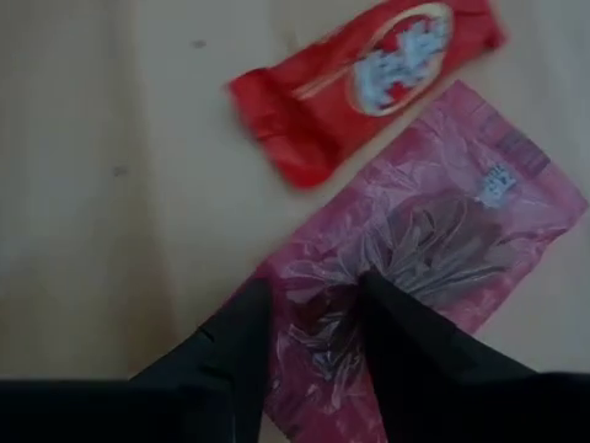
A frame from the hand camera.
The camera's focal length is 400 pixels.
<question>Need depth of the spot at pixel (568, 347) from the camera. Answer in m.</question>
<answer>0.111</answer>
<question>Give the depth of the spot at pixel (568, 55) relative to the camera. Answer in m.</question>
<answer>0.121</answer>
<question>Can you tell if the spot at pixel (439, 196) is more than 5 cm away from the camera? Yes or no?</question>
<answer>Yes.</answer>
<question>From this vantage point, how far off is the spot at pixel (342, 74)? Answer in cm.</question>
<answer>10.5</answer>
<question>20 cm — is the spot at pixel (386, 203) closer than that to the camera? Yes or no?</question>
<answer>Yes.</answer>
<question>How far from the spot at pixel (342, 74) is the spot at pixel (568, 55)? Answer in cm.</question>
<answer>7.0</answer>
